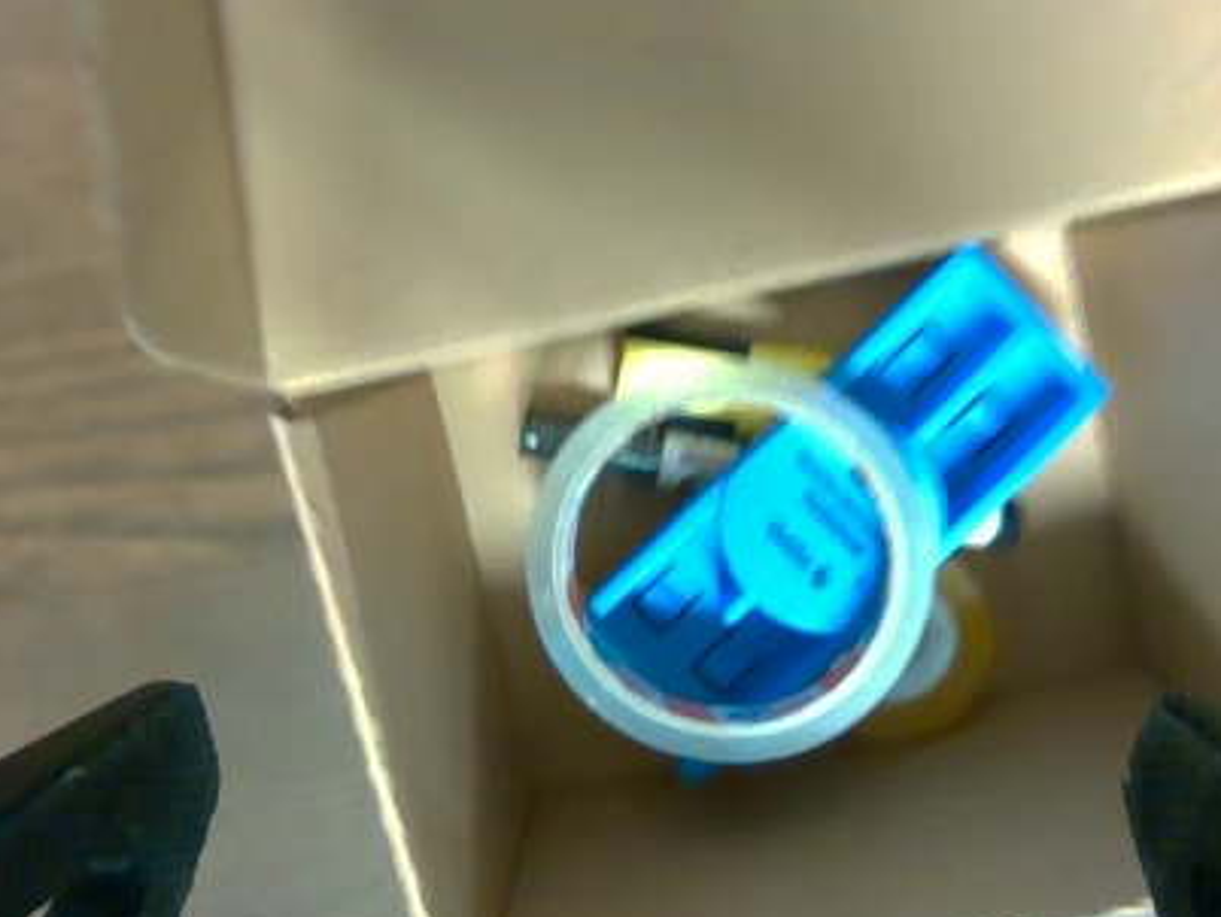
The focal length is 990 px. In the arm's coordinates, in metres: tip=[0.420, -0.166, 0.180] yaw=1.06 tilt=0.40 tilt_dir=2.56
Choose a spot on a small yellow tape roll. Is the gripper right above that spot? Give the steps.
Small yellow tape roll: pixel (943, 681)
Spot straight below the gripper: (639, 477)
Error right in the picture ≈ 0.082 m
Error up in the picture ≈ -0.055 m
Picture right, in the arm's axes = (cos(yaw), sin(yaw)) = (cos(1.06), sin(1.06)) = (0.489, 0.872)
Picture up, in the arm's axes = (-sin(yaw), cos(yaw)) = (-0.872, 0.489)
Move = error right × picture right + error up × picture up = 0.082 × (0.489, 0.872) + (-0.055) × (-0.872, 0.489) = (0.088, 0.045) m
New position = tip + move = (0.420, -0.166) + (0.088, 0.045) = (0.508, -0.121) m
Distance to move = √(0.088² + 0.045²) = 0.099 m
Lined up (within 0.02 m)? 0.099 ≥ 0.02, so no
